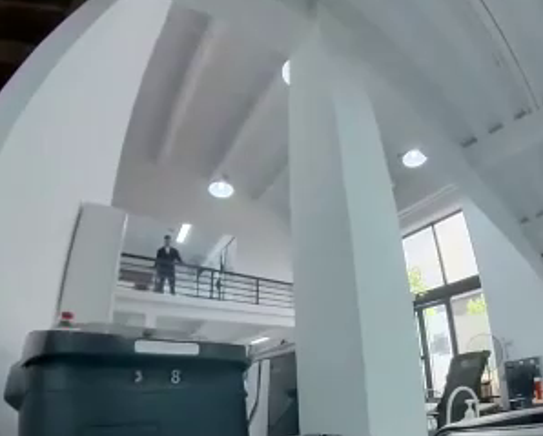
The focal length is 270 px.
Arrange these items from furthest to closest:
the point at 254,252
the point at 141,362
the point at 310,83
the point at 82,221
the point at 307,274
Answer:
1. the point at 254,252
2. the point at 82,221
3. the point at 310,83
4. the point at 307,274
5. the point at 141,362

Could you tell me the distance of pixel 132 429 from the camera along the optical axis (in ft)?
1.346

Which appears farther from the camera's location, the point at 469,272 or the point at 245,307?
the point at 245,307

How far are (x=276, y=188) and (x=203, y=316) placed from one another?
323.5cm

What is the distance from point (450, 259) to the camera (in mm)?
5162

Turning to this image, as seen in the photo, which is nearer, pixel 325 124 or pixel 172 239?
pixel 325 124

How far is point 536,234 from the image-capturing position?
9.521ft

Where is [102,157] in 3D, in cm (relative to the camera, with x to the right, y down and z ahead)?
(-118.2, -46.6, 190.2)

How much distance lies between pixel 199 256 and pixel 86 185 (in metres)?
5.223

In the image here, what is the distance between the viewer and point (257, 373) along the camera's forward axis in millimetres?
1024

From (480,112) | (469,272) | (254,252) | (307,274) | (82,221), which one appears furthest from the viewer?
(254,252)

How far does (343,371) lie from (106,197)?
275.2cm

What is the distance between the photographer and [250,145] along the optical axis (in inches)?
209.99

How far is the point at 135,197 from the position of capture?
5.921 metres

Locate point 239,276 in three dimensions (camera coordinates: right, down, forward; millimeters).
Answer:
(-781, 1366, 6507)

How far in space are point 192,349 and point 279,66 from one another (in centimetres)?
417.2

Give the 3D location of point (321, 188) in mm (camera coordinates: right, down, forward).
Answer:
(134, -81, 752)

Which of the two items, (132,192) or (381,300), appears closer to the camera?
(381,300)

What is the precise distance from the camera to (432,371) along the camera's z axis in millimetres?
4721

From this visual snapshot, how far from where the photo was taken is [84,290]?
1.312 metres

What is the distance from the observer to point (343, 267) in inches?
22.88

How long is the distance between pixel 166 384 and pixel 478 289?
596.8cm

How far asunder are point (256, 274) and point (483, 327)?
209.96 inches
